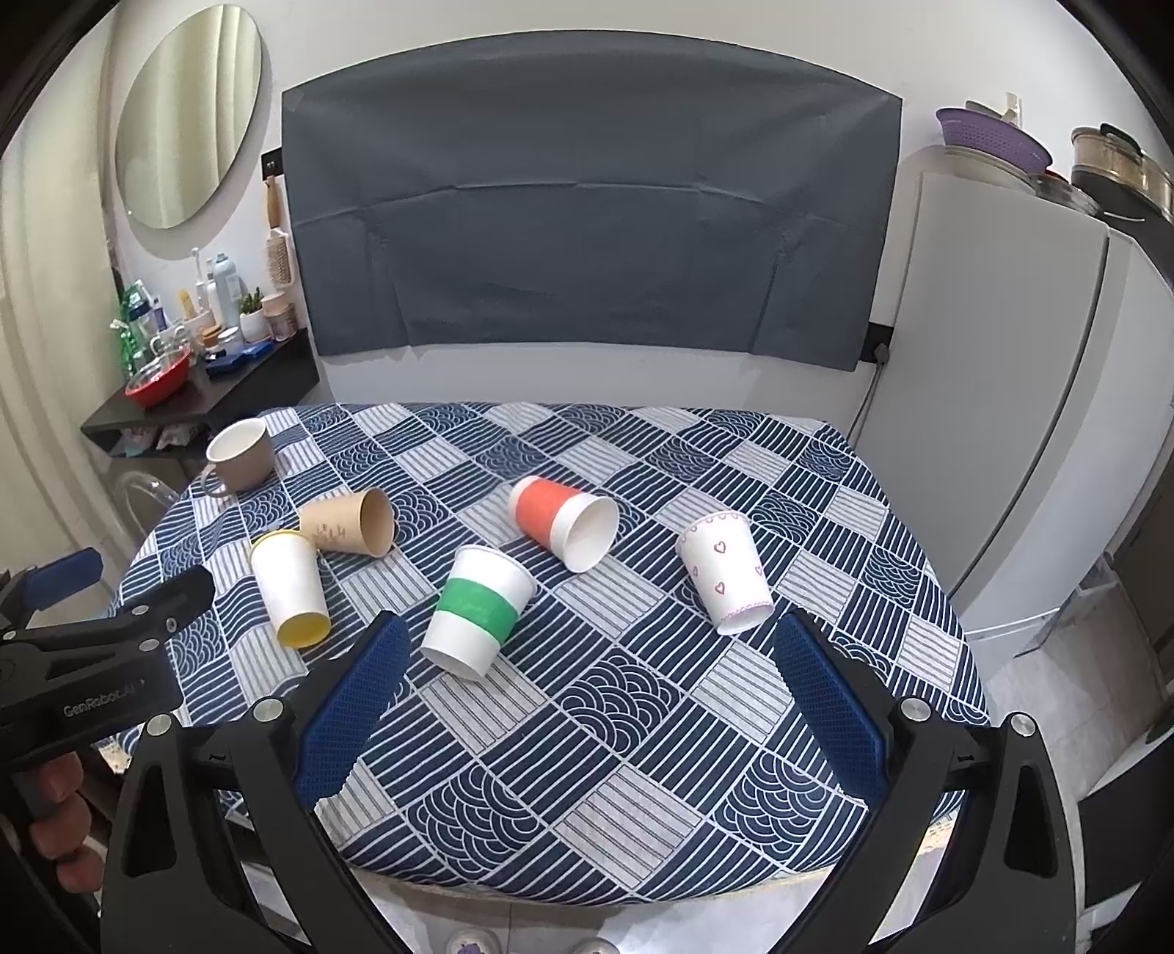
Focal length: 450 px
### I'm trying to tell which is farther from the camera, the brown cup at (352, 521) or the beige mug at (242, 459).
The beige mug

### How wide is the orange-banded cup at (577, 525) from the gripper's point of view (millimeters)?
About 59 mm

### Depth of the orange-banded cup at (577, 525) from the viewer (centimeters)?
About 39.8 cm

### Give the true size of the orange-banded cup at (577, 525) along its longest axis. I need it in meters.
About 0.104 m

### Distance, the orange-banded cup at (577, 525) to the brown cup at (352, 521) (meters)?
About 0.210 m

